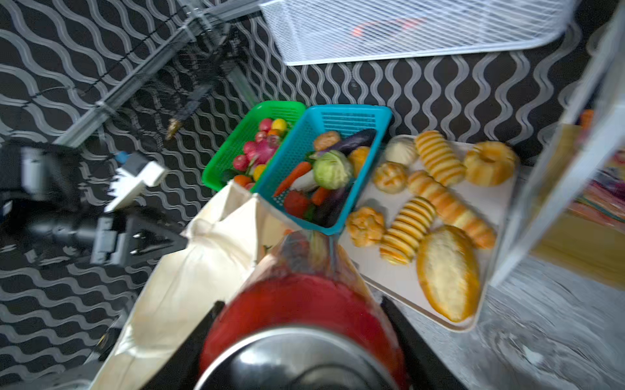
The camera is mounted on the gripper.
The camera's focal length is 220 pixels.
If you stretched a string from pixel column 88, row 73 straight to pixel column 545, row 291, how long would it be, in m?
about 0.982m
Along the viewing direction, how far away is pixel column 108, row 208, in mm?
about 301mm
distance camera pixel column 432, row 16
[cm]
about 26.0cm
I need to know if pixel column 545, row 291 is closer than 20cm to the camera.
nope
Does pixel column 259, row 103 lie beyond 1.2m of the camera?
nope
